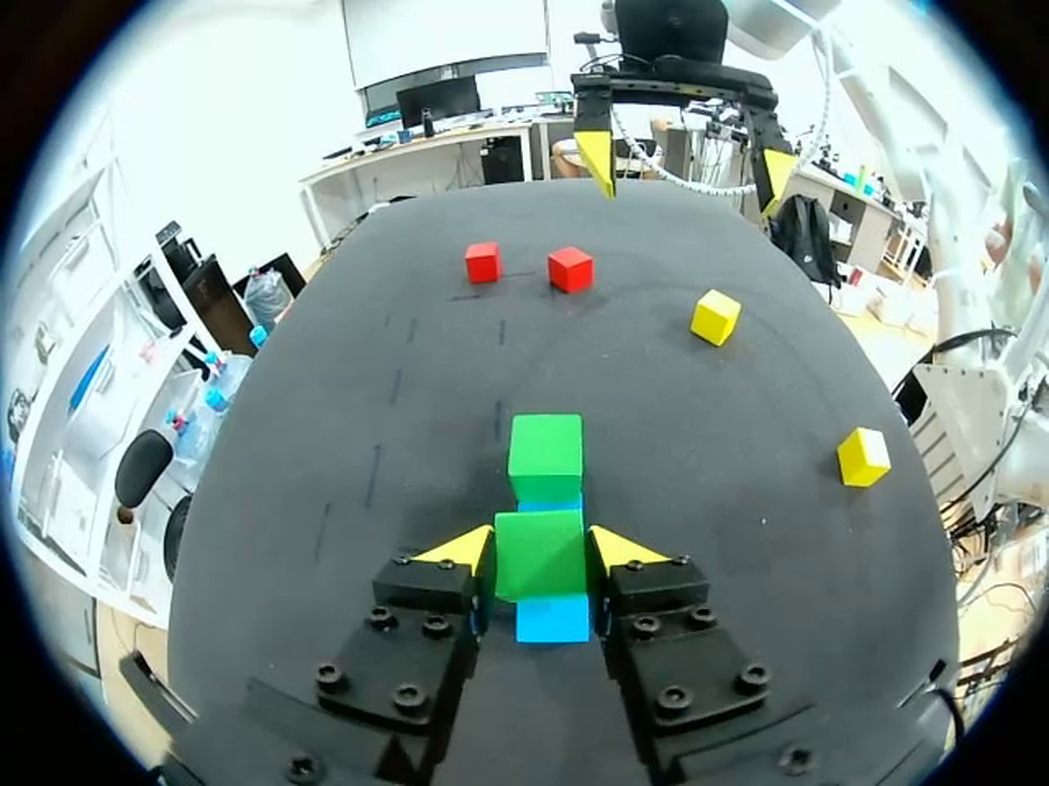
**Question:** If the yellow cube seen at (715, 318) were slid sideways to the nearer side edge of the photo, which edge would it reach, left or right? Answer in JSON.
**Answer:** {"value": "right"}

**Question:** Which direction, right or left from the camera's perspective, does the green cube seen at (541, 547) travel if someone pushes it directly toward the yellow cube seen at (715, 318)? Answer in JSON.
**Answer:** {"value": "right"}

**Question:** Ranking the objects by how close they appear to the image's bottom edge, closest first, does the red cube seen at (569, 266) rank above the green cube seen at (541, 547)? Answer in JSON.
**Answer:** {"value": "no"}

